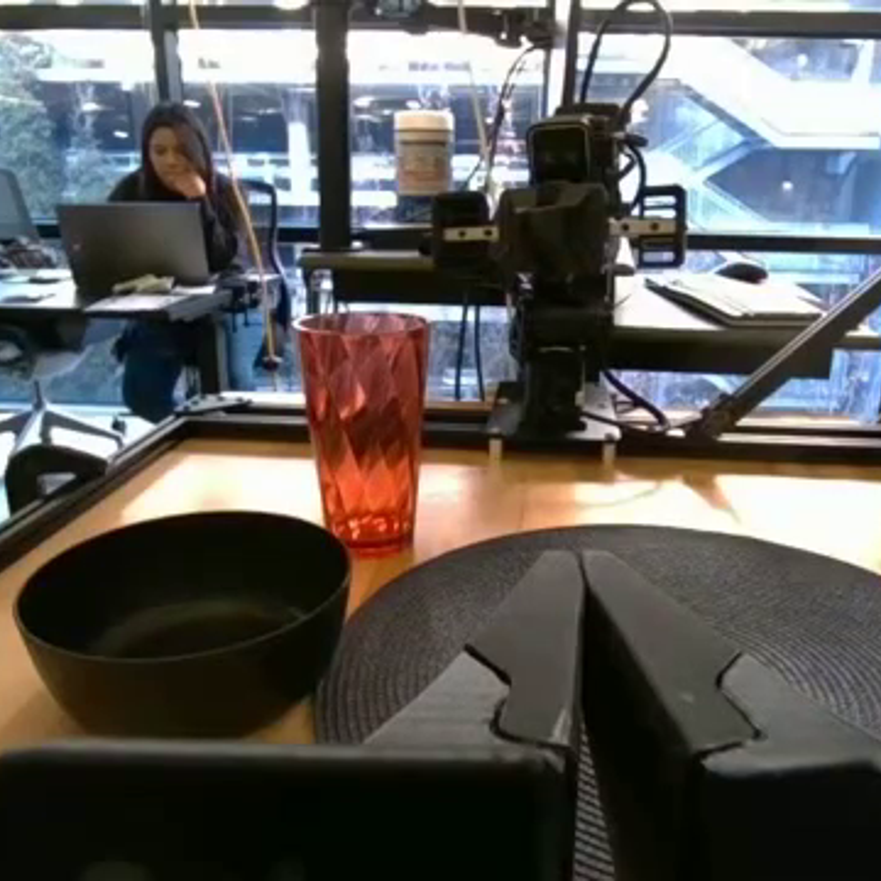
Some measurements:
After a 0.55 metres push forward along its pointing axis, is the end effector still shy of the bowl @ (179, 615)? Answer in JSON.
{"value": false}
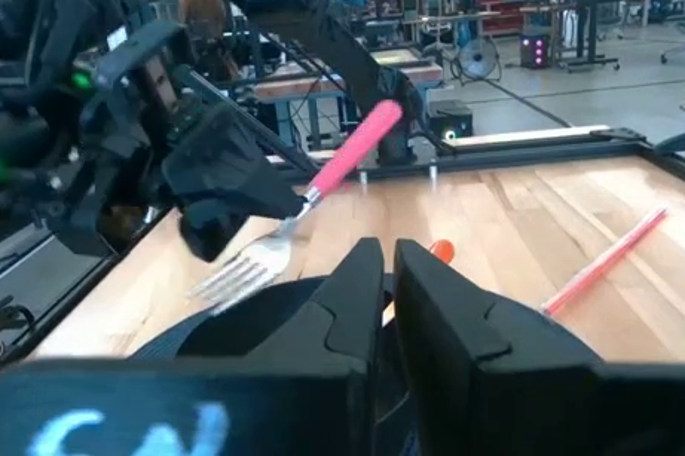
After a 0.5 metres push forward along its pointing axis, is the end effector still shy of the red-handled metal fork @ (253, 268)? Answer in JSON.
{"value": false}
